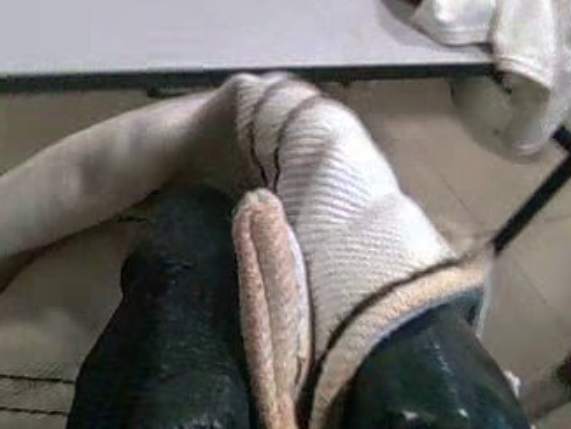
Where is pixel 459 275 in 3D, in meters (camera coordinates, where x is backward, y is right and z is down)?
(-0.065, 0.015, 0.005)

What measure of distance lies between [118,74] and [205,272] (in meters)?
0.359

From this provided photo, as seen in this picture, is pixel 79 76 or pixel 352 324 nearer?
pixel 352 324

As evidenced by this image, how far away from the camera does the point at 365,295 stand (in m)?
0.065

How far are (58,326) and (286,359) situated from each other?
0.057m

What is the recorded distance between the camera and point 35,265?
0.111 metres

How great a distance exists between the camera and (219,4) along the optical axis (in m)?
0.496

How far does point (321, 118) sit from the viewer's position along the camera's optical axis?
0.084 metres

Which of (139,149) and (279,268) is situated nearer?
(279,268)

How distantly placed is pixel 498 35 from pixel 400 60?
0.370ft

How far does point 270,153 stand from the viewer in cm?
8.7

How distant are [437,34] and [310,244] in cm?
55.1

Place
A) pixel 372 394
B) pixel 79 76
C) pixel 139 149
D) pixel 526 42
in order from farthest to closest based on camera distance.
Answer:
pixel 526 42, pixel 79 76, pixel 139 149, pixel 372 394

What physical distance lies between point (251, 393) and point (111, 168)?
53 millimetres

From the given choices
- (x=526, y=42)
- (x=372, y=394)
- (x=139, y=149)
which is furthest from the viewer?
(x=526, y=42)

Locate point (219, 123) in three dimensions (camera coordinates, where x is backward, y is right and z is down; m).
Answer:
(-0.097, -0.009, -0.013)

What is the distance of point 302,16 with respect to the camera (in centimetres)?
52.9

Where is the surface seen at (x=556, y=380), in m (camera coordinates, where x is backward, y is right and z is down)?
(-1.040, 0.371, 0.229)

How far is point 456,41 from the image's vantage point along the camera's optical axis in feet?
1.935

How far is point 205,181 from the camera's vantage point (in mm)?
99

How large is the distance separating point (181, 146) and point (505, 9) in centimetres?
55.5

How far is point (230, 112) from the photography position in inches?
3.78
